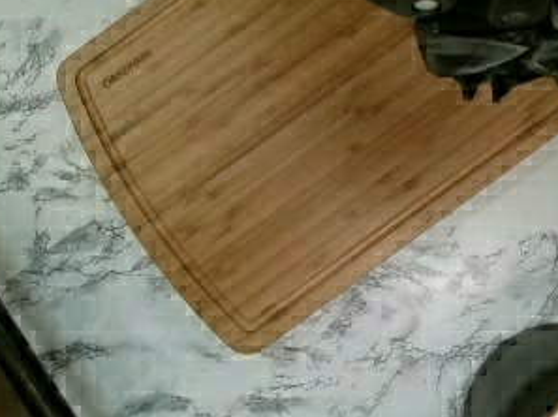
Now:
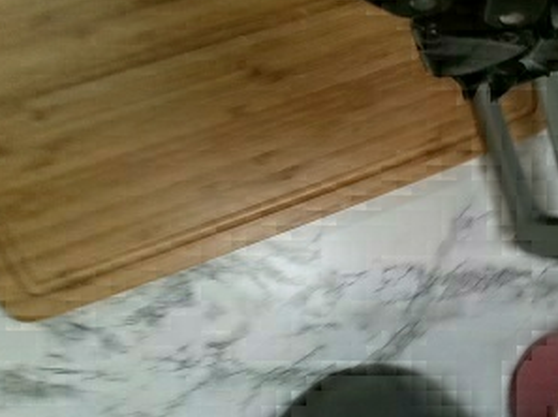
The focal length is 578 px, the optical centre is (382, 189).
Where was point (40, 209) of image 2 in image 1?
[235, 266]
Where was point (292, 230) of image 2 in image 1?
[426, 231]
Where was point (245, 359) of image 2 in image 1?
[425, 345]
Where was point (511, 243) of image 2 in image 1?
out of view
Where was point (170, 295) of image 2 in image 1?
[349, 308]
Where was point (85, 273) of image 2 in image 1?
[281, 306]
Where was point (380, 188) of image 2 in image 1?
[493, 173]
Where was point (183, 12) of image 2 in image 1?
[292, 82]
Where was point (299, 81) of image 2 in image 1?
[397, 105]
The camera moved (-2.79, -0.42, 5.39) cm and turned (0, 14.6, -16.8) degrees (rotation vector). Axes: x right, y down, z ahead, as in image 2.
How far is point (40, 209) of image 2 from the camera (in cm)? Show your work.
Same point in image 1: (235, 266)
Lens distortion: small
With the camera's turn undone = (235, 266) rotated by (0, -14.6, 16.8) degrees = (47, 201)
Disparity in y = 201 − 209 = -8 px, too small to triangulate
Depth ≈ 36.9 cm
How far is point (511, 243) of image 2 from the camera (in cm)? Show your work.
Same point in image 1: out of view, so can't triangulate
Depth ≈ 45.1 cm
